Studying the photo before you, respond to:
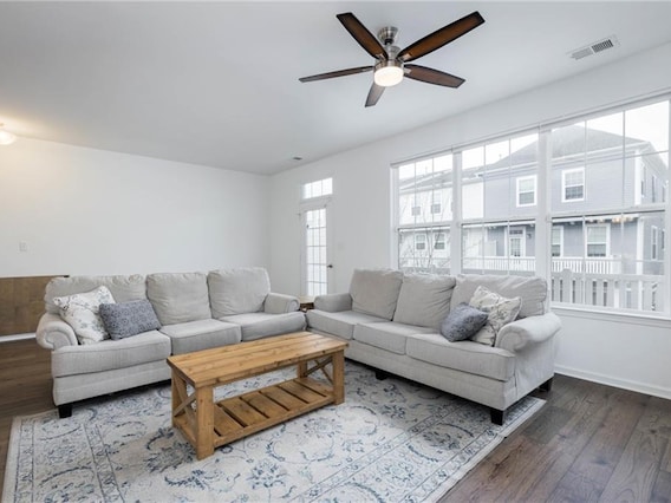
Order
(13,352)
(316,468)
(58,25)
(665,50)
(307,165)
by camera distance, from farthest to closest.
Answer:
(307,165) → (13,352) → (665,50) → (58,25) → (316,468)

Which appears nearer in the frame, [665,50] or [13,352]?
[665,50]

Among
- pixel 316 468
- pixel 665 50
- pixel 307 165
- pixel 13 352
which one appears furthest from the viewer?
pixel 307 165

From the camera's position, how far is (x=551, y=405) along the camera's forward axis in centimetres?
261

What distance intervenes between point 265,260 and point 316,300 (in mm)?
3267

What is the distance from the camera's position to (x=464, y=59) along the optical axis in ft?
9.07

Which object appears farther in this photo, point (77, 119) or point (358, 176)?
point (358, 176)

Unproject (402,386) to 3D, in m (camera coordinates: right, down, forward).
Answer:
(0.57, 1.17, 2.89)

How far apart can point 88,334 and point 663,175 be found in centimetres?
478

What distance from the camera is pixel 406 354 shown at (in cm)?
278

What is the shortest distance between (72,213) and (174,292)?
8.93ft

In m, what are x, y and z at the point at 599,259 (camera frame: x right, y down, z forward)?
(2.37, 0.07, 3.12)

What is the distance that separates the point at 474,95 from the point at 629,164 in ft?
4.82

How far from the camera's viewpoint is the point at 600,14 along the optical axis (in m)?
2.31

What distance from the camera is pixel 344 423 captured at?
7.41ft

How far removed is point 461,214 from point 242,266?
4.24 metres

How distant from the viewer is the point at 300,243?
244 inches

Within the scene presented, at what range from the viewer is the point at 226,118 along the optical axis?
3.85m

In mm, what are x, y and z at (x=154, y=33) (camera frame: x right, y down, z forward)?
(-1294, -1550, 2293)

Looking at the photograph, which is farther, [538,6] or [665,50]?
[665,50]

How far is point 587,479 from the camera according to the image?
1790 mm

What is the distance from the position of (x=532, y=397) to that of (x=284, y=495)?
2154 millimetres

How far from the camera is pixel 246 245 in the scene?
6.56 m
